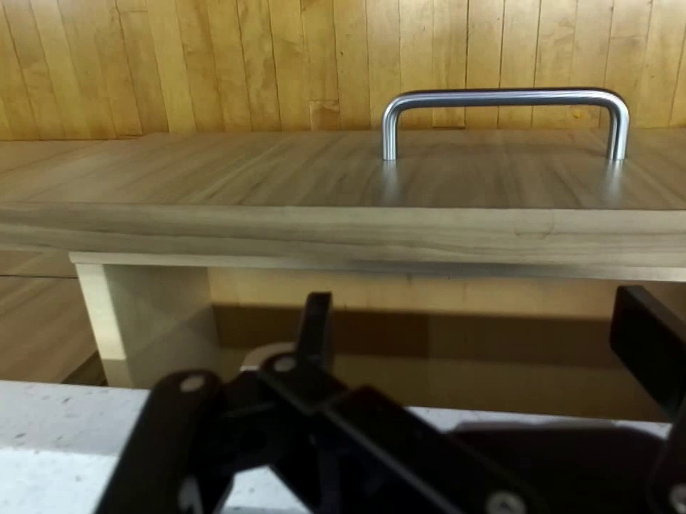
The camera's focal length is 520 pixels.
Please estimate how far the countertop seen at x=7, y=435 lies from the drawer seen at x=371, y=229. It's about 14.8 centimeters.
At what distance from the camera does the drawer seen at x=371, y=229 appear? Approximately 18.2 centimeters.
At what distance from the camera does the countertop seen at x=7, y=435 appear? 19.4 centimeters, roughly.
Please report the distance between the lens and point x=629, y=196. It's 17.9 centimeters away.
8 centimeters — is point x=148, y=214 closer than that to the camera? No
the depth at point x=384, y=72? It's roughly 90.3 centimeters from the lens.
